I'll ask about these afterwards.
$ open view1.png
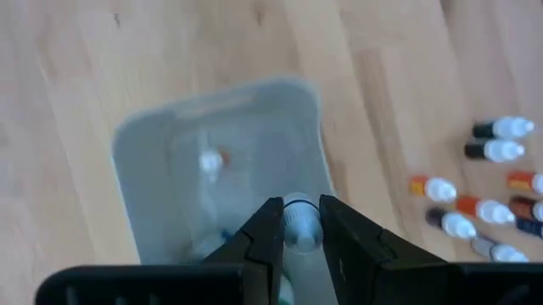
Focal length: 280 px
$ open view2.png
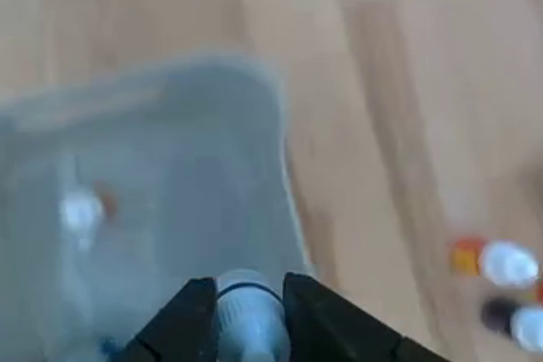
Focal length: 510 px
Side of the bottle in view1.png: right.
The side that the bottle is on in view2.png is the right.
